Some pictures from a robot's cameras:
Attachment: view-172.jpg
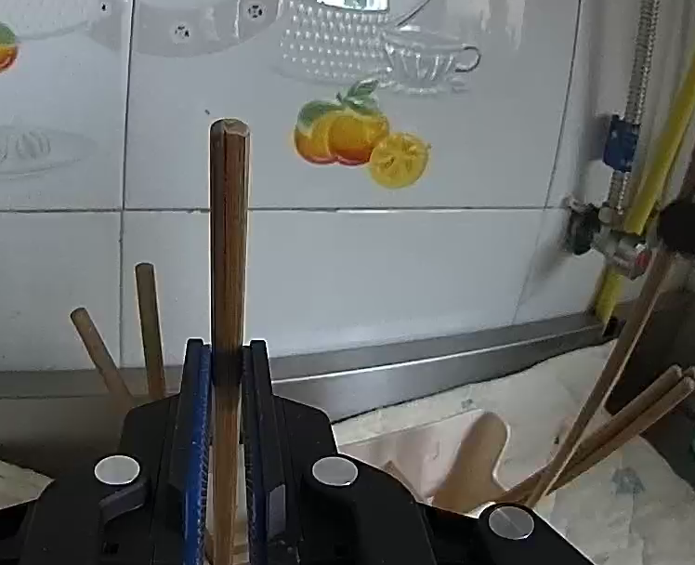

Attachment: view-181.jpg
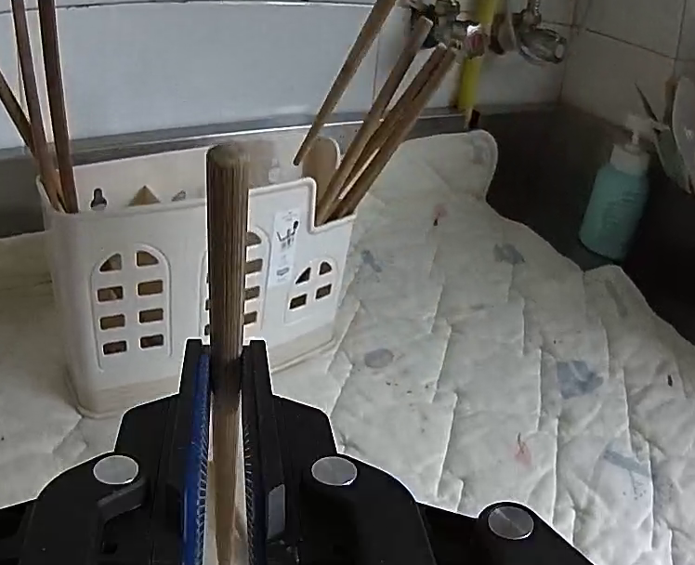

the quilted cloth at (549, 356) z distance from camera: 446 millimetres
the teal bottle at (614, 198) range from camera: 596 millimetres
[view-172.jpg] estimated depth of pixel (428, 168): 390 millimetres
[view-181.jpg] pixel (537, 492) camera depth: 331 millimetres
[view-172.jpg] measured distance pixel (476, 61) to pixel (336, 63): 109 millimetres
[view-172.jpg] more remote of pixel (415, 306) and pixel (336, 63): pixel (415, 306)
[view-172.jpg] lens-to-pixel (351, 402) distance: 420 millimetres
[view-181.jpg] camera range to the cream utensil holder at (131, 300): 297 millimetres
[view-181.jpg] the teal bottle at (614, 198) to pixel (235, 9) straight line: 450 millimetres
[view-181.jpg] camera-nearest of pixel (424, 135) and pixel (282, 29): pixel (282, 29)
